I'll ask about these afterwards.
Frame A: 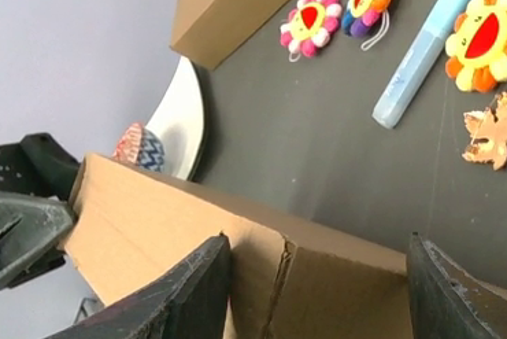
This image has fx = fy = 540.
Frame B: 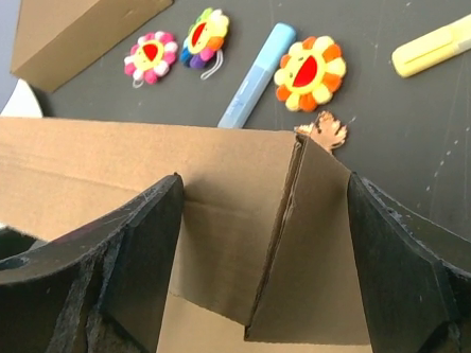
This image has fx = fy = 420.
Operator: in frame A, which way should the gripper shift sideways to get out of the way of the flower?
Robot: Left.
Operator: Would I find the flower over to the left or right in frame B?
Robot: Right.
